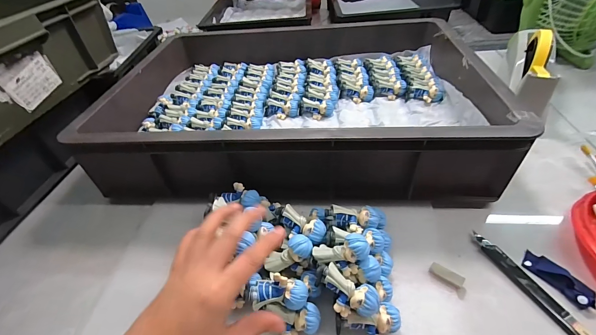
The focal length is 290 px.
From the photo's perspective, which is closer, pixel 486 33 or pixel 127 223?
pixel 127 223

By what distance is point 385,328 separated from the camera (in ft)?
0.903

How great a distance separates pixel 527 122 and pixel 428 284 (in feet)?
0.697

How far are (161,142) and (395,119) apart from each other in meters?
0.368

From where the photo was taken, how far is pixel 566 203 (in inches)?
15.24

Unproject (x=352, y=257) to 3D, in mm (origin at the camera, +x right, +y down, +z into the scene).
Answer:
(53, 89, 286)

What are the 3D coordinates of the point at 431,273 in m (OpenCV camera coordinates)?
(0.150, 0.119, 0.328)

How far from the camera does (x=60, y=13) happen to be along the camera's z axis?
437mm

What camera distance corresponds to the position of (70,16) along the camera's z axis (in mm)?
456

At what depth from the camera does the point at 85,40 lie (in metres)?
0.487

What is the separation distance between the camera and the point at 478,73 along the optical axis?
42.3 centimetres

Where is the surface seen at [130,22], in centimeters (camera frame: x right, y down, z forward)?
(-52.9, -45.7, 90.7)

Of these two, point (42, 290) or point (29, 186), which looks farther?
point (29, 186)

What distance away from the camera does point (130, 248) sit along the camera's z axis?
0.388 metres

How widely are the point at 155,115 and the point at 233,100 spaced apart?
146 mm

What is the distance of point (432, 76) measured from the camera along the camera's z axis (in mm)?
557

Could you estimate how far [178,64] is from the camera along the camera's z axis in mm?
650

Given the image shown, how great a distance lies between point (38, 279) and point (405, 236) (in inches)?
18.80

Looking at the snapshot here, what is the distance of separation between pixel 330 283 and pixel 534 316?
20.9cm

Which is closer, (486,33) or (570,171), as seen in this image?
(570,171)

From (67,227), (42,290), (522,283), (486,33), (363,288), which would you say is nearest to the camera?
(363,288)

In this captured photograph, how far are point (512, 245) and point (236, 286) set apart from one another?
0.335 m

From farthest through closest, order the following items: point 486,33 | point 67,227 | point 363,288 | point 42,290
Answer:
point 486,33 → point 67,227 → point 42,290 → point 363,288
